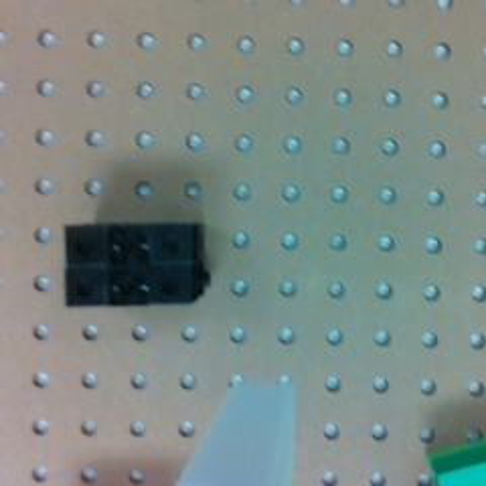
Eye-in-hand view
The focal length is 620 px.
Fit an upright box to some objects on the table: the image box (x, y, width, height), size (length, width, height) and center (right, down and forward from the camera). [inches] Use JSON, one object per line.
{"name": "black plastic block", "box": [67, 223, 142, 83], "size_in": [2.4, 1.4, 1.5], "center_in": [-1.9, 0.4, 12.4]}

